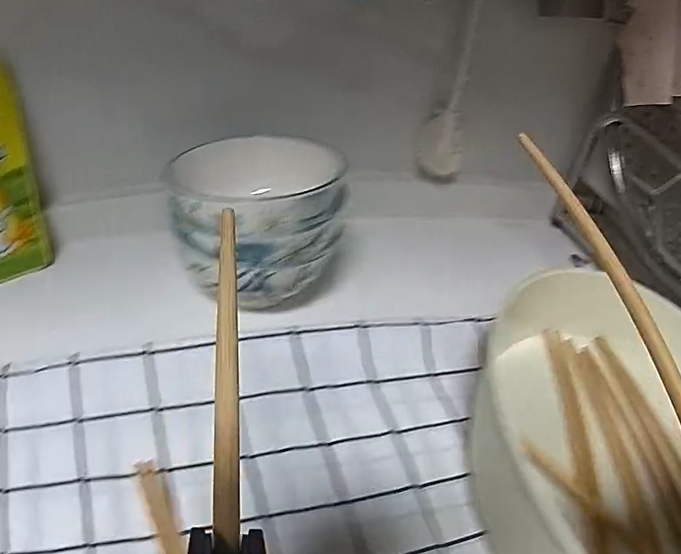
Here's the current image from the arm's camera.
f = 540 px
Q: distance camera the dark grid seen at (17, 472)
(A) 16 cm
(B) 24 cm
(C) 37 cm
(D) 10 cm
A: B
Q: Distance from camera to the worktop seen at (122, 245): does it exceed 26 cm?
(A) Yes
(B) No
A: A
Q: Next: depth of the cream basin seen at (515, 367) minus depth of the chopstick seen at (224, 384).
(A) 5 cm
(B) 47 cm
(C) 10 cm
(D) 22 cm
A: D
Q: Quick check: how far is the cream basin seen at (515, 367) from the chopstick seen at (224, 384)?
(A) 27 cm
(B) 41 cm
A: A
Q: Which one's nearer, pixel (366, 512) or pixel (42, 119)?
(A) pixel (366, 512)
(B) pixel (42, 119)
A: A
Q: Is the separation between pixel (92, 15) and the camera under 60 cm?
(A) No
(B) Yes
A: B
